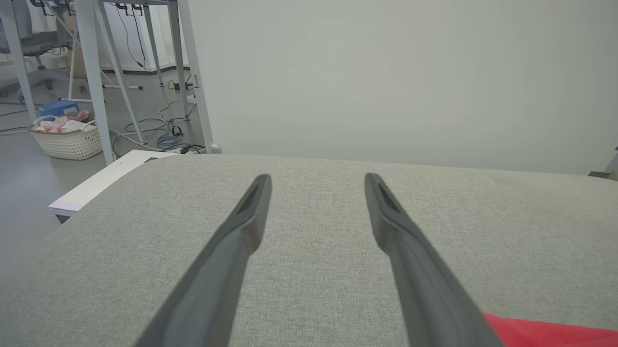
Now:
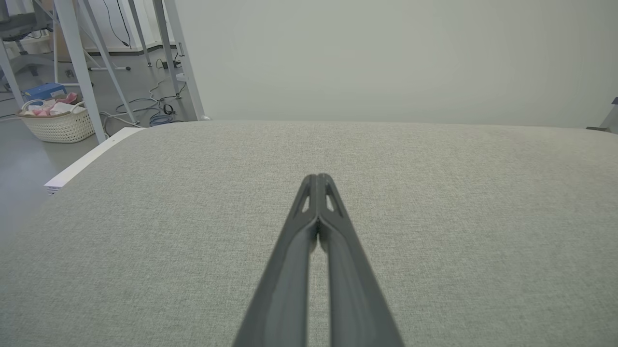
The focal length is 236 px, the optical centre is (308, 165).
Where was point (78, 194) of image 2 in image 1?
[86, 231]
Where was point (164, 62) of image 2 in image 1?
[176, 84]
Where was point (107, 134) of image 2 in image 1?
[114, 153]
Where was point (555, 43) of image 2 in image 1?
[558, 91]
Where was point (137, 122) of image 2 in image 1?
[145, 142]
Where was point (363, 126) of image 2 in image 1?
[370, 169]
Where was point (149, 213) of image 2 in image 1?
[157, 258]
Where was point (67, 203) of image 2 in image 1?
[75, 240]
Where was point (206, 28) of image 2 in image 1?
[221, 63]
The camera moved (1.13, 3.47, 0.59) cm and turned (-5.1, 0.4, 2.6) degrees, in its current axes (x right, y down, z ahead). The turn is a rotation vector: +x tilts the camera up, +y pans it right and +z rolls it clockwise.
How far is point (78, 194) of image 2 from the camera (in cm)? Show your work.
Same point in image 1: (86, 231)
Lens distortion: too large to triangulate
Depth by eye ≈ 29.3 cm
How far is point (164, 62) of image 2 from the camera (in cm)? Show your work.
Same point in image 1: (176, 84)
Lens distortion: small
With the camera's turn undone = (176, 84) rotated by (5.1, -0.4, -2.6) degrees = (165, 66)
Parallax in y = 66 − 62 = 4 px, too small to triangulate
Depth by eye ≈ 222.9 cm
